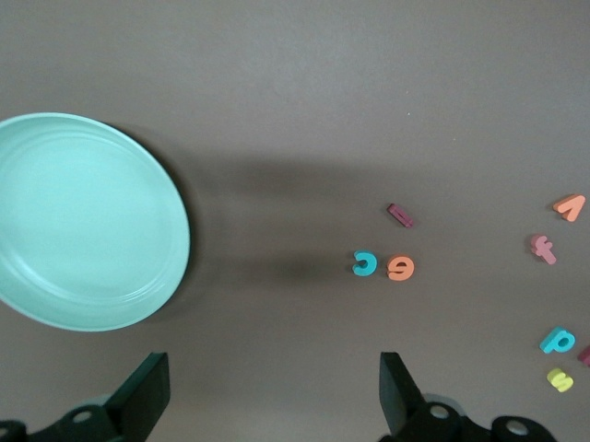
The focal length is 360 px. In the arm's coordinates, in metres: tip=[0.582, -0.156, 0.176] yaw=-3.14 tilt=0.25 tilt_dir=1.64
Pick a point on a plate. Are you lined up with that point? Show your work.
Plate: at (95, 235)
Going straight down, the gripper lands at: (283, 228)
Error right in the image ≈ -0.174 m
Error up in the image ≈ -0.001 m
Image right, in the arm's axes = (cos(yaw), sin(yaw)) = (cos(-3.14), sin(-3.14)) = (-1.000, -0.002)
Image up, in the arm's axes = (-sin(yaw), cos(yaw)) = (0.002, -1.000)
Move = error right * image right + error up * image up = -0.174 * (-1.000, -0.002) + (-0.001) * (0.002, -1.000) = (0.174, 0.001) m
Goal = tip + move = (0.582, -0.156) + (0.174, 0.001) = (0.756, -0.155) m
Length of the move = sqrt(0.174^2 + 0.001^2) = 0.174 m
Lined up (within 0.02 m)? 0.174 >= 0.02, so no
